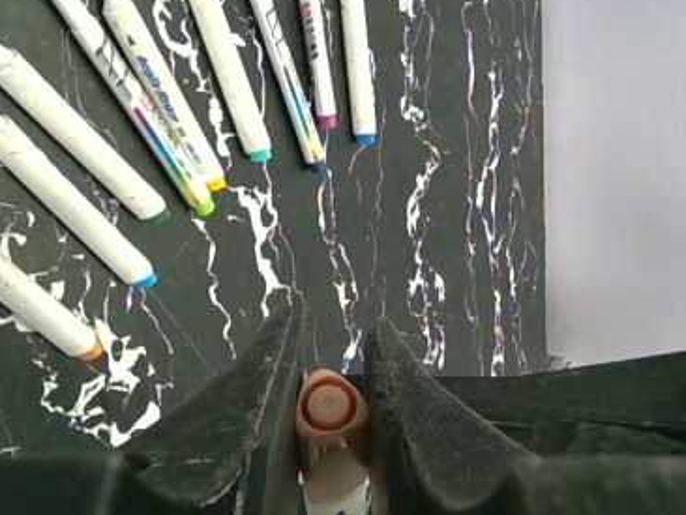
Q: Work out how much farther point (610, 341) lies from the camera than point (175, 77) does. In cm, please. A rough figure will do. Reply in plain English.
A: Measured from the camera, point (610, 341) sits behind point (175, 77) by 45 cm.
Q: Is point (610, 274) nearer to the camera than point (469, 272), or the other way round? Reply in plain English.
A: Between point (469, 272) and point (610, 274), the lens is nearest to point (469, 272).
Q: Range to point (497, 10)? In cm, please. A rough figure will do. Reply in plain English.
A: The distance between the camera and point (497, 10) comes out to 57 cm.
